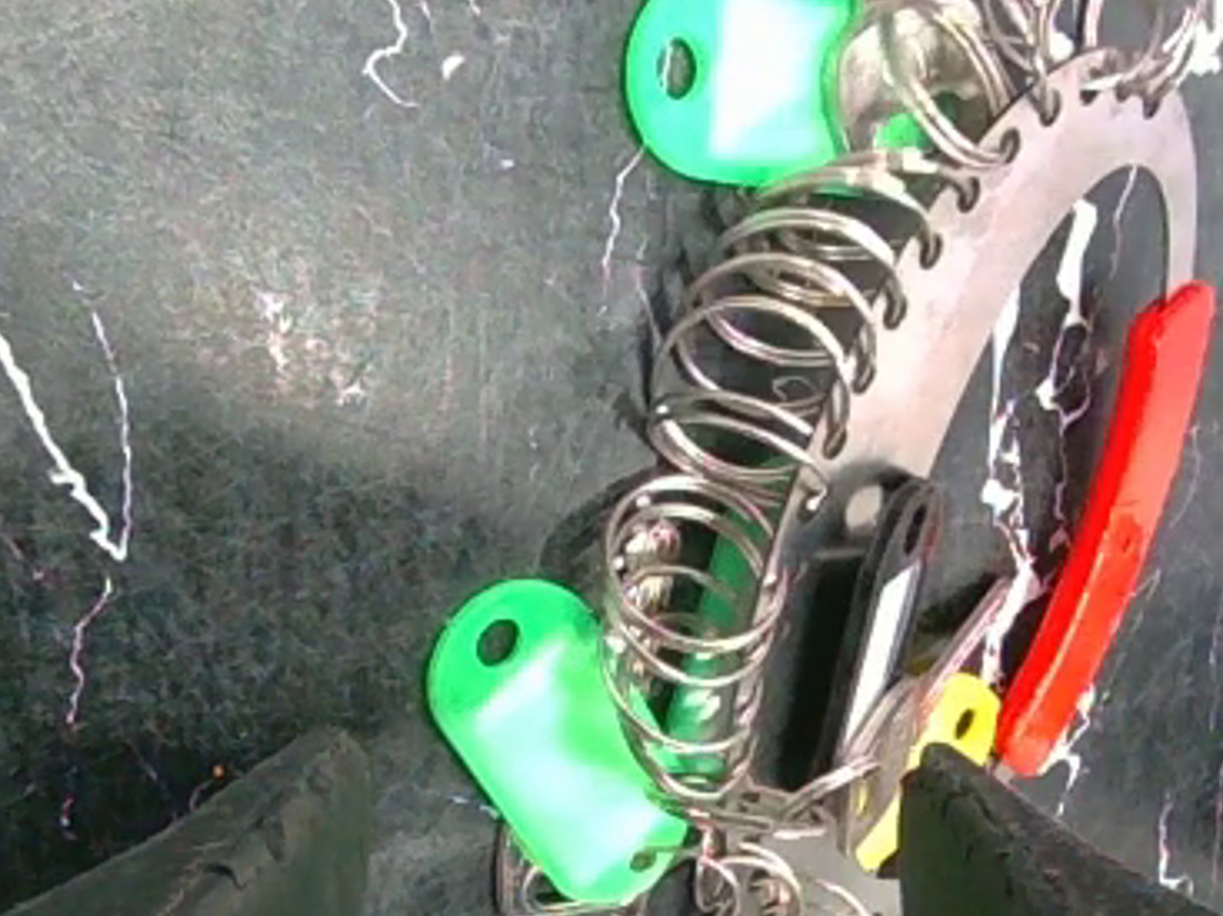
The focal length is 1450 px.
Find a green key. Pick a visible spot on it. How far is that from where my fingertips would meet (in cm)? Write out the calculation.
Where the fingertips would meet: pixel (627, 765), depth ≈ 14.9 cm
Green key: pixel (524, 711), depth ≈ 16.3 cm
Ahead = object depth - fingertip depth = 16.3 - 14.9 = 1.4 cm
Right of the fingertips ≈ -1.2 cm
Down from the fingertips ≈ -0.4 cm
Straight-line distance = √(ahead² + right² + down²) = √(1.4² + (-1.2)² + (-0.4)²) = 1.9 cm
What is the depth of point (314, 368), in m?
0.139
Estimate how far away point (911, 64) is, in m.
0.167
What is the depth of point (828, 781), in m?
0.193
